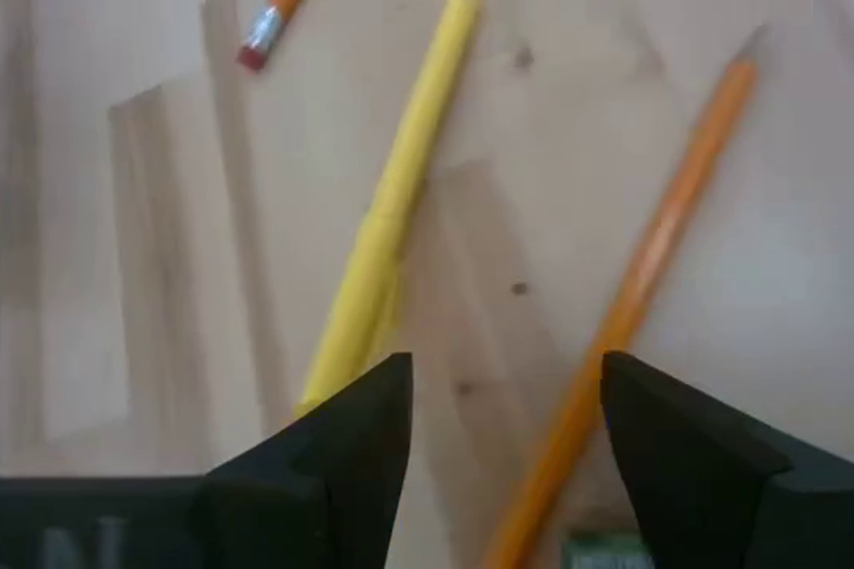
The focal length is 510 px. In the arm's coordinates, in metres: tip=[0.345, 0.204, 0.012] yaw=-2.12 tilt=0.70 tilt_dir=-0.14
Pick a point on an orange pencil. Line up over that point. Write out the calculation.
Orange pencil: pixel (649, 293)
Spot straight below the gripper: (532, 381)
Offset right in the image ≈ 0.030 m
Offset up in the image ≈ 0.020 m
Image right, in the arm's axes = (cos(yaw), sin(yaw)) = (cos(-2.12), sin(-2.12)) = (-0.522, -0.853)
Image up, in the arm's axes = (-sin(yaw), cos(yaw)) = (0.853, -0.522)
Move = offset right × image right + offset up × image up = 0.030 × (-0.522, -0.853) + 0.020 × (0.853, -0.522) = (0.001, -0.036) m
Target = tip + move = (0.345, 0.204) + (0.001, -0.036) = (0.346, 0.168) m
Distance to move = √(0.001² + (-0.036)²) = 0.036 m
Already lined up (within 0.02 m)? 0.036 ≥ 0.02, so no
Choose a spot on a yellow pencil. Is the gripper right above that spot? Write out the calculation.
Yellow pencil: pixel (388, 223)
Spot straight below the gripper: (532, 381)
Offset right in the image ≈ -0.036 m
Offset up in the image ≈ 0.044 m
Image right, in the arm's axes = (cos(yaw), sin(yaw)) = (cos(-2.12), sin(-2.12)) = (-0.522, -0.853)
Image up, in the arm's axes = (-sin(yaw), cos(yaw)) = (0.853, -0.522)
Move = offset right × image right + offset up × image up = -0.036 × (-0.522, -0.853) + 0.044 × (0.853, -0.522) = (0.056, 0.008) m
Target = tip + move = (0.345, 0.204) + (0.056, 0.008) = (0.401, 0.212) m
Distance to move = √(0.056² + 0.008²) = 0.057 m
Lined up (within 0.02 m)? 0.057 ≥ 0.02, so no
